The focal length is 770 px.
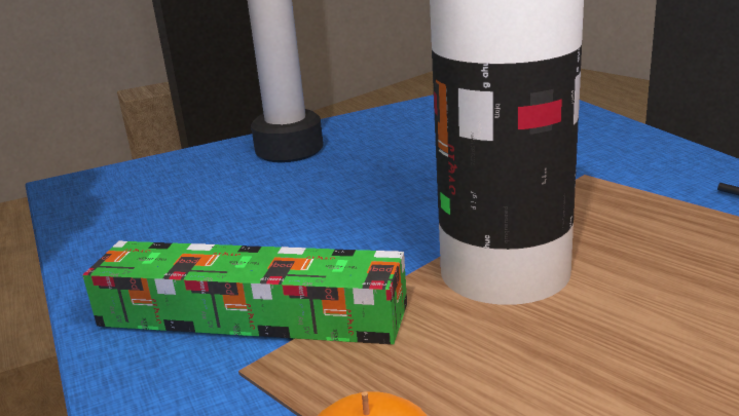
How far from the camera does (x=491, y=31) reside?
0.411 m

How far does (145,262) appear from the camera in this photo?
488mm

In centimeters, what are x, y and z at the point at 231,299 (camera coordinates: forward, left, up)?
(46.4, 8.3, -5.5)

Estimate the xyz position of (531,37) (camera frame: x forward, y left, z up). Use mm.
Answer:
(411, -87, 91)

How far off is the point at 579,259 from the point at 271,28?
35.1 cm

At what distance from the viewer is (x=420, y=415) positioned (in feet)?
1.041

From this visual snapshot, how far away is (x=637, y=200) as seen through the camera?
1.976 feet

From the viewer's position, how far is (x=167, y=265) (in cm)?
48.2

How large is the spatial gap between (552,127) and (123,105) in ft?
7.658

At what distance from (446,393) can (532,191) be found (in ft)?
0.424

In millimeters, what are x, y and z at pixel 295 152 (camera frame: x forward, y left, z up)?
(736, 70, 53)

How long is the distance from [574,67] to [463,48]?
0.216 ft

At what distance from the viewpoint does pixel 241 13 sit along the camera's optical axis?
2304mm

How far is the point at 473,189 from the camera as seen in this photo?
0.456 meters

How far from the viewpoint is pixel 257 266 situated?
1.547 ft

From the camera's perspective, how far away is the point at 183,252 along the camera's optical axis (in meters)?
0.497
